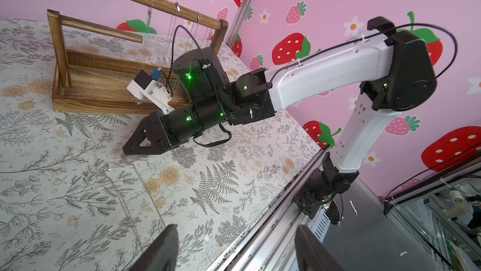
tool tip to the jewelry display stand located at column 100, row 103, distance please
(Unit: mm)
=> Around 432 mm to the jewelry display stand located at column 100, row 103.
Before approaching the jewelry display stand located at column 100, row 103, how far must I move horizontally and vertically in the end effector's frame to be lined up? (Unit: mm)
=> To center the jewelry display stand located at column 100, row 103 on the tool axis, the gripper moves 301 mm to the left and 43 mm down.
